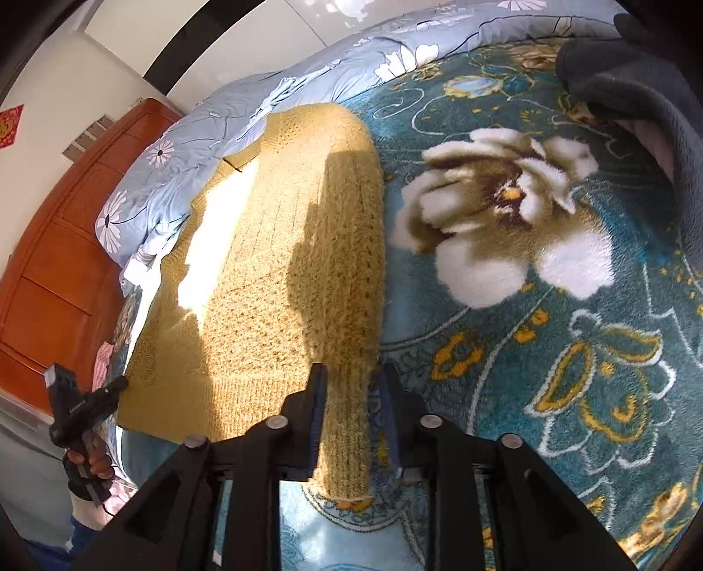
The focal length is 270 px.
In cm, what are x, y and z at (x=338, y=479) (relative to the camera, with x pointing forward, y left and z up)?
(11.2, 0.6, -8.7)

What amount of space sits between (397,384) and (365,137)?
22.7 centimetres

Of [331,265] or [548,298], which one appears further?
[331,265]

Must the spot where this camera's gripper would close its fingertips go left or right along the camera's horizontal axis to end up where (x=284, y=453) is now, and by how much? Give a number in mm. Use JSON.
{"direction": "left", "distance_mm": 20}

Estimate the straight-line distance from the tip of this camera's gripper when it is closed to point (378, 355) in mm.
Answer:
21

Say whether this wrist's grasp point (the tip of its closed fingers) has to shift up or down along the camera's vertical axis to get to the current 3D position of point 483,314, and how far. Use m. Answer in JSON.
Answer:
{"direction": "up", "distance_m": 0.031}

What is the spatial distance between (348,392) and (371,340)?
0.03 metres

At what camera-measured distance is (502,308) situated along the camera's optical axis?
11.6cm

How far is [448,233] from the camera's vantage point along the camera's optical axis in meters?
0.15

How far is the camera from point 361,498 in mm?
111

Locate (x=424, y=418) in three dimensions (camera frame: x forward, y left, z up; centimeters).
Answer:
(7.6, -2.3, -3.6)

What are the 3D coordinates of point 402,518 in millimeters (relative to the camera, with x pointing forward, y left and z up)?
(98, -25, -104)

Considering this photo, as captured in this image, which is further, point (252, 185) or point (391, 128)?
point (252, 185)

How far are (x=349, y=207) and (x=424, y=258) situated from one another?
62mm

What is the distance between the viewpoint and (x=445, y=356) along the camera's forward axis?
0.12 metres

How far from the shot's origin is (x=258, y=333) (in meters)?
0.19

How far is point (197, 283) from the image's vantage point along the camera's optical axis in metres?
0.31

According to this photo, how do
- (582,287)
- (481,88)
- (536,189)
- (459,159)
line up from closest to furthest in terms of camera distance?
(582,287)
(536,189)
(459,159)
(481,88)

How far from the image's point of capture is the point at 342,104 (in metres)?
0.37

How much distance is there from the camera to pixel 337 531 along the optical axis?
109 millimetres

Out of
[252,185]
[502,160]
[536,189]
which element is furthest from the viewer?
[252,185]

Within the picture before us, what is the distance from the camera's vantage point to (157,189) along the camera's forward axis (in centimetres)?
58.5

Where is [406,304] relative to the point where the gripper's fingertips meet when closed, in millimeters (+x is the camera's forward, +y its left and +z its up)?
(19, -30, 36)

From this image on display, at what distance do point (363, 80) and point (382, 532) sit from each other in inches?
21.61

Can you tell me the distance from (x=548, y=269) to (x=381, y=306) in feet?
0.31

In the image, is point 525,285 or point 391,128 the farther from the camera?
point 391,128

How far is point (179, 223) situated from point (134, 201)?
10.78 inches
